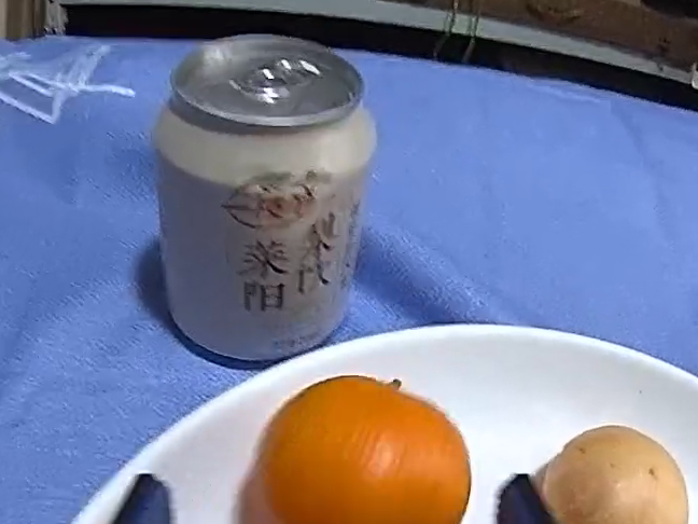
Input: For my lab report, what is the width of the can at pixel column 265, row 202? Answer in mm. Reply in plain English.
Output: The width across the can at pixel column 265, row 202 works out to 59 mm.
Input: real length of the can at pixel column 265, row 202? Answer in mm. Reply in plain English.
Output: At its longest, the can at pixel column 265, row 202 measures roughly 102 mm.
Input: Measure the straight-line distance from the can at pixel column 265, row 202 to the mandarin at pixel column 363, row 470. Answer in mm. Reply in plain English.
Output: The distance from the can at pixel column 265, row 202 to the mandarin at pixel column 363, row 470 is 76 mm.
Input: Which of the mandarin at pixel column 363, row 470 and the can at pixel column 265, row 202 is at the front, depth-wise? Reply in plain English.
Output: Measured from the camera, the closer of the mandarin at pixel column 363, row 470 and the can at pixel column 265, row 202 is the mandarin.
